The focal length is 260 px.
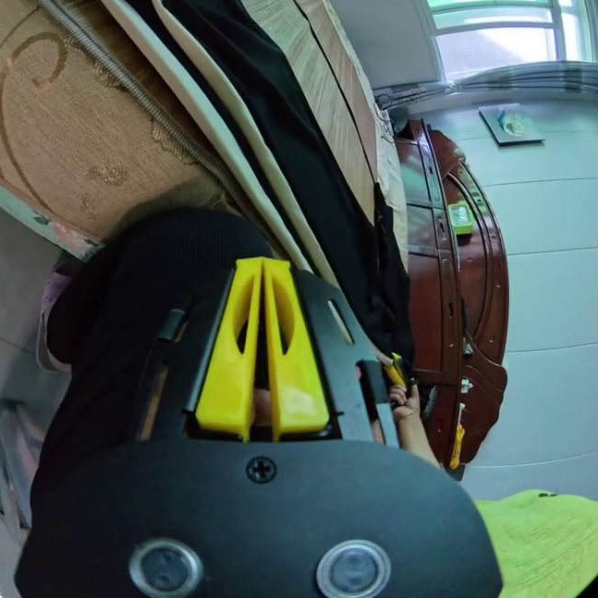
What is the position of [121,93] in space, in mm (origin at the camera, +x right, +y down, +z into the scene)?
(-156, -184, 150)

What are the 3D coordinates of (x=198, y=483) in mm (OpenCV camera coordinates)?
(-20, 40, 45)

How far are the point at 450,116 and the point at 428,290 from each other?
7.846 ft

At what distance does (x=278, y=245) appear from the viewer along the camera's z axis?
1.229ft

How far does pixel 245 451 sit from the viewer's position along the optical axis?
53 mm

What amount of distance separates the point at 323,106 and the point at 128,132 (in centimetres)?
65.1

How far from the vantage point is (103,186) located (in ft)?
0.666

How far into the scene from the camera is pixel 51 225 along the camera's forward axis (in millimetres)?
241

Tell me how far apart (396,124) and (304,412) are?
10.693 feet

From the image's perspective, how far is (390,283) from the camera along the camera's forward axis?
3.658ft

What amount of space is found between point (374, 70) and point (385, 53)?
0.251 meters

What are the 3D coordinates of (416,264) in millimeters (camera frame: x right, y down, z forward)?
(770, -205, 1613)

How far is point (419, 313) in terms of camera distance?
1.488m

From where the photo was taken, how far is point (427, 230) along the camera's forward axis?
67.16 inches

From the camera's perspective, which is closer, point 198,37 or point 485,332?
point 198,37

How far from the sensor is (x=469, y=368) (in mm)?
1439

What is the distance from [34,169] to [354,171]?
91.6 cm

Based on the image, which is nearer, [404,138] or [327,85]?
[327,85]

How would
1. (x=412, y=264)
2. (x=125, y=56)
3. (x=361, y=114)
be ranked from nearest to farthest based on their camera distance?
1. (x=125, y=56)
2. (x=361, y=114)
3. (x=412, y=264)

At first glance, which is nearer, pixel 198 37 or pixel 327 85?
pixel 198 37

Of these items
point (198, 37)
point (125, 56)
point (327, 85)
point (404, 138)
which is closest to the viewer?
point (125, 56)

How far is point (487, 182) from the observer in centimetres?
190.5

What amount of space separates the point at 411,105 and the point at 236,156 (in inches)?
130.40
